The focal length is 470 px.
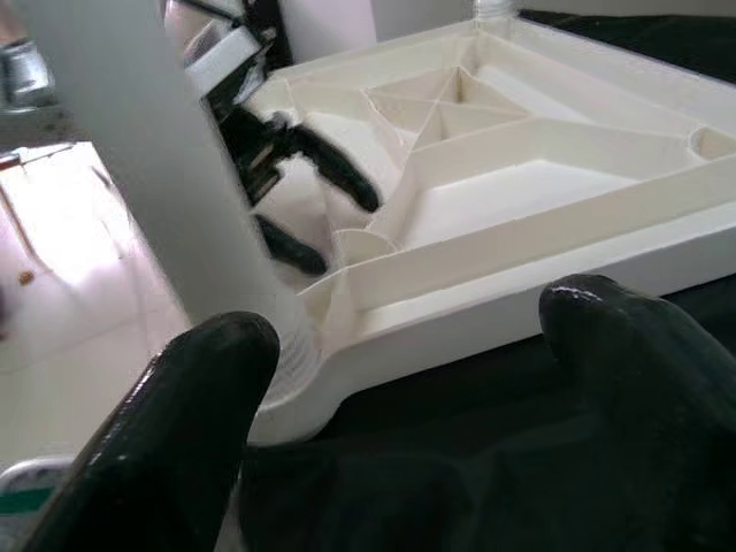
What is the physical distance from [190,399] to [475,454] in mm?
158

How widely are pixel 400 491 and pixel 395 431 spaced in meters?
0.027

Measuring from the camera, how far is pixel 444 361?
22.5 cm

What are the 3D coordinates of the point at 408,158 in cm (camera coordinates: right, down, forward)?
(2.8, -7.6, 31.8)

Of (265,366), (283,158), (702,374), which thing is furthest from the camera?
(283,158)

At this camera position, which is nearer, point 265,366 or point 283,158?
point 265,366

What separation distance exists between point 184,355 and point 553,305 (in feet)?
0.232

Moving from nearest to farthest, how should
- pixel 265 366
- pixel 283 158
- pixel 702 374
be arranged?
pixel 702 374, pixel 265 366, pixel 283 158

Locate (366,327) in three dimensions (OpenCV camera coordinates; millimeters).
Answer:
(-1, 26, 212)

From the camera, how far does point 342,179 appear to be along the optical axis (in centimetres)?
29.4

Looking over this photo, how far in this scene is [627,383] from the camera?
0.240ft

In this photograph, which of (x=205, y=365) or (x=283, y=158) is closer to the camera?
(x=205, y=365)

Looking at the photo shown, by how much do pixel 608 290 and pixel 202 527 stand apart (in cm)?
7.6

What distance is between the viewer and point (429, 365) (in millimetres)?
224

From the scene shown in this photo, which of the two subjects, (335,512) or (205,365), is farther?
(335,512)

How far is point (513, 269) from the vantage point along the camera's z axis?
0.718 ft

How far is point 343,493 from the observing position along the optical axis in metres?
0.189

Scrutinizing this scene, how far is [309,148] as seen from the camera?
292mm

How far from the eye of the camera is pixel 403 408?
0.216 meters

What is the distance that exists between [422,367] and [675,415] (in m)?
0.164

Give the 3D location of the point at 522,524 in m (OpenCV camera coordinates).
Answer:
(0.058, 0.095, 0.172)

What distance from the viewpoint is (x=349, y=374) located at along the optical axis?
216 mm

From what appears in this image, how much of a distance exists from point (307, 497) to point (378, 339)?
0.071 m
